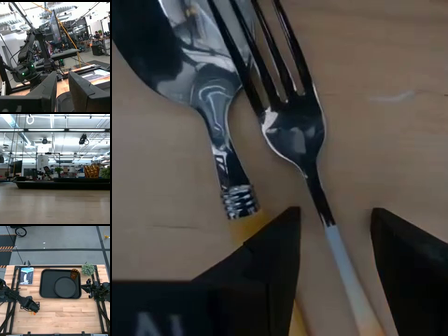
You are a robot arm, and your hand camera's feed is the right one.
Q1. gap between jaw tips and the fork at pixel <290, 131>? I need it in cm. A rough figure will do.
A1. Estimated at 4 cm.

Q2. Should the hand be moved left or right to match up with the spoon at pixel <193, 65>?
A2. Looks like left.

